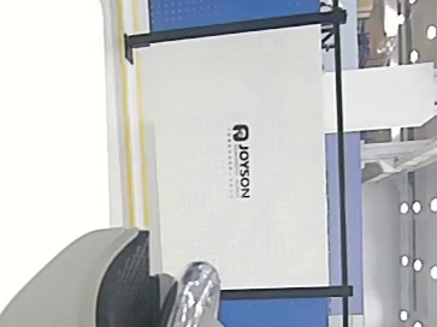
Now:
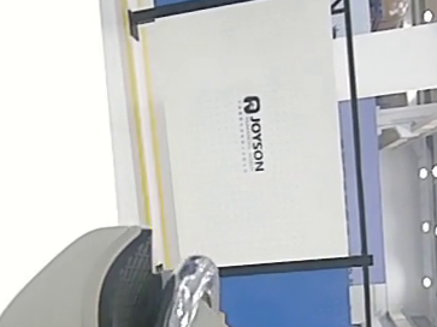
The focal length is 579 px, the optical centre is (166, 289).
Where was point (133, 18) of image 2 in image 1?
[128, 42]
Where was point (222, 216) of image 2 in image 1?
[206, 240]
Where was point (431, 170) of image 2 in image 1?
[411, 205]
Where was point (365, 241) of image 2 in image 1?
[345, 271]
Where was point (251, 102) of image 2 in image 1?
[239, 130]
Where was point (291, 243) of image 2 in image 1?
[274, 270]
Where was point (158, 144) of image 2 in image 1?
[147, 166]
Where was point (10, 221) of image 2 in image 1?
[10, 236]
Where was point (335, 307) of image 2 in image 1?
out of view
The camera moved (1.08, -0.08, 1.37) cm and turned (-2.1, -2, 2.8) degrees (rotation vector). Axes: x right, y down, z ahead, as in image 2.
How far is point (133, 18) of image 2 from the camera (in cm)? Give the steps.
Same point in image 1: (128, 42)
Lens distortion: small
With the camera's turn undone = (128, 42) rotated by (2.1, 2, -2.8) degrees = (135, 19)
Disparity in x = 135 − 133 = 2 px, too small to triangulate
Estimated depth ≈ 306.4 cm
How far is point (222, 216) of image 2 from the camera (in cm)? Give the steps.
Same point in image 1: (206, 240)
Lens distortion: small
With the camera's turn undone = (206, 240) rotated by (2.1, 2, -2.8) degrees = (224, 216)
Disparity in x = 224 − 222 = 2 px, too small to triangulate
Estimated depth ≈ 318.8 cm
